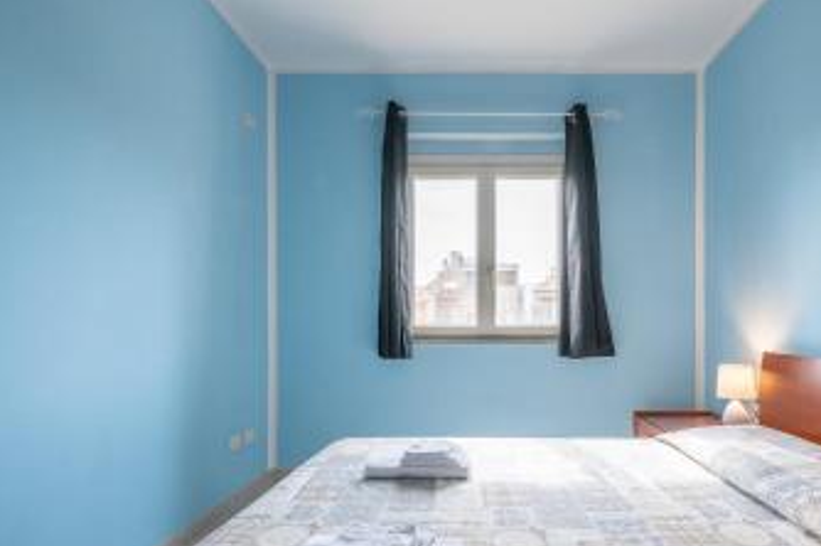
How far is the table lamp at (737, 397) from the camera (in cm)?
294.1
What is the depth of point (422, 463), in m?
2.039
